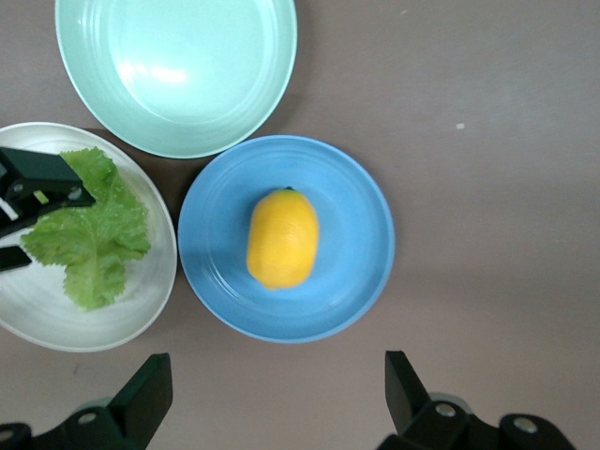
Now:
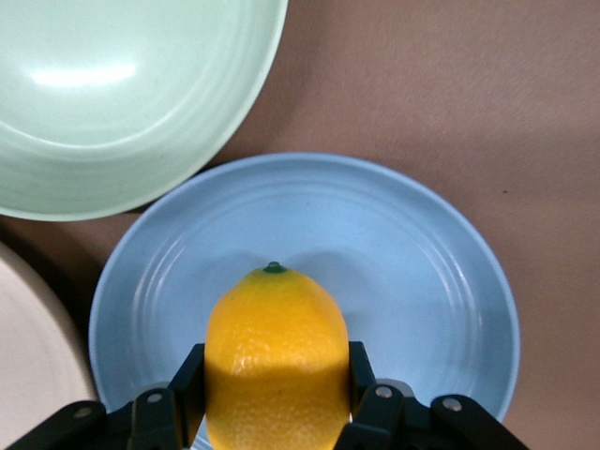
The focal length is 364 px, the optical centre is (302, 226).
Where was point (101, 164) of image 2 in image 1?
[193, 132]
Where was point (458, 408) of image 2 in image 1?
on the gripper
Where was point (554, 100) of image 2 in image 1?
[423, 121]
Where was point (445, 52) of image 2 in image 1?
[370, 93]
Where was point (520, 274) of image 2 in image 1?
[405, 211]
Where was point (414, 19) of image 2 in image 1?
[355, 75]
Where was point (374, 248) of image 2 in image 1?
[327, 189]
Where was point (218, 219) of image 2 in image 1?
[249, 166]
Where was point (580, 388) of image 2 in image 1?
[436, 281]
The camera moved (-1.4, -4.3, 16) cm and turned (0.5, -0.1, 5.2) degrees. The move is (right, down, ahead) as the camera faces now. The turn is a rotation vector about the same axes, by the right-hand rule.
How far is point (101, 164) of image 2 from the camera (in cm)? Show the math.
In image 1: (193, 132)
Lens distortion: small
Without the rotation = (193, 132) rotated by (-0.5, 0.1, -5.2) degrees = (186, 146)
Parallax in x = 186 - 101 = 85 px
Pixels from centre = 186 - 302 = -116 px
Depth = (focal length * move right - pixels from centre * move ahead) / parallax = (364 * (-1.4) - (-116) * 16) / 85 = (-509.6 - (-1856)) / 85 = 1346.4 / 85 = 15.8 cm
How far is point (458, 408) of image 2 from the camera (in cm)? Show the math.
In image 1: it moves with the camera, so can't triangulate
Estimated depth ≈ 10.2 cm
